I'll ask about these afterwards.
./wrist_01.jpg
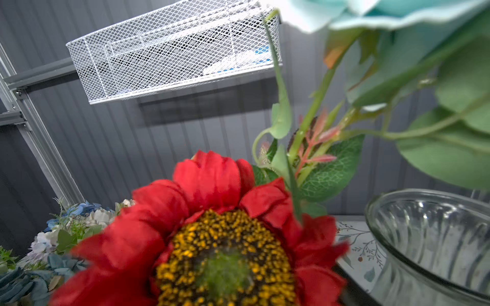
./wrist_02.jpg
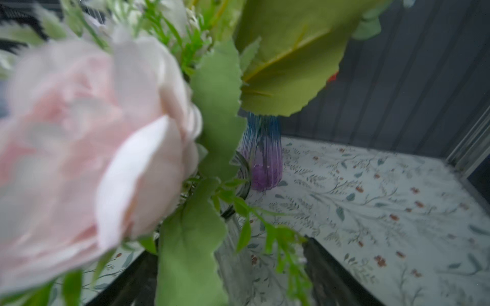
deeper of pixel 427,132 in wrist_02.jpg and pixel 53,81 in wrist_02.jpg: Pixel 427,132 in wrist_02.jpg.
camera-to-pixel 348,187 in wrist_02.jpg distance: 401 mm.
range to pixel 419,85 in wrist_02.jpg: 425 mm.
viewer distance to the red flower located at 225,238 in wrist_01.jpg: 75 mm.
